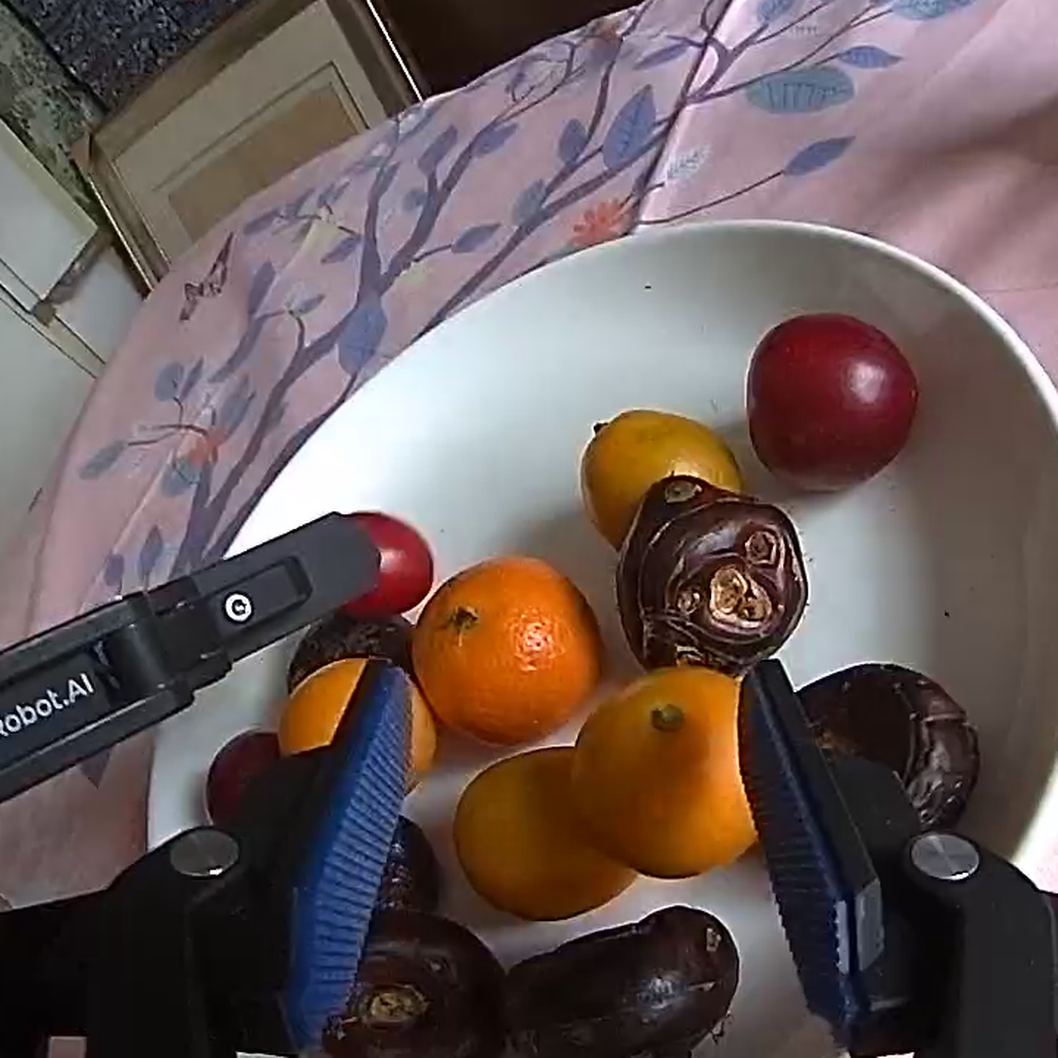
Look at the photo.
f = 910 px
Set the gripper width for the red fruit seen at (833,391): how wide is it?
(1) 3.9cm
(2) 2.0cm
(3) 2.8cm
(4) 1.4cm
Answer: 1
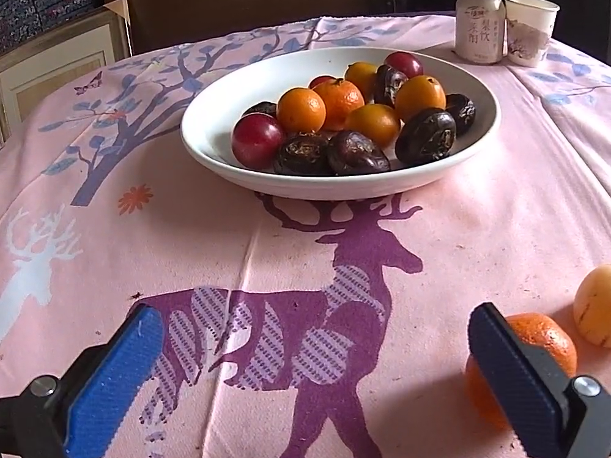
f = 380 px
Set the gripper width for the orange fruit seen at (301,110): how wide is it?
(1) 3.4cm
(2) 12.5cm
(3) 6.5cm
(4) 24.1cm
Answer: 1
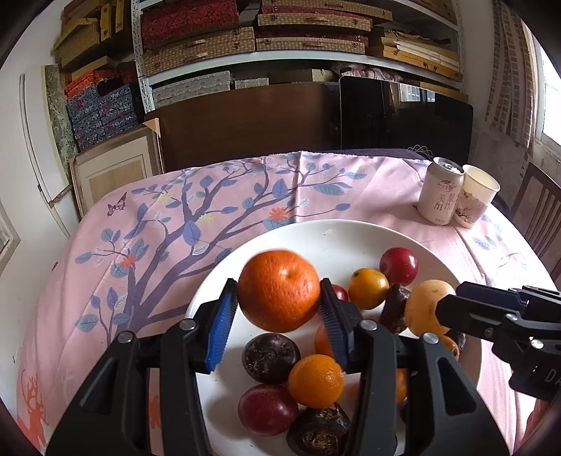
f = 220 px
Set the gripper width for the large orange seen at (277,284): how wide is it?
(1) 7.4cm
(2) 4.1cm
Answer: 2
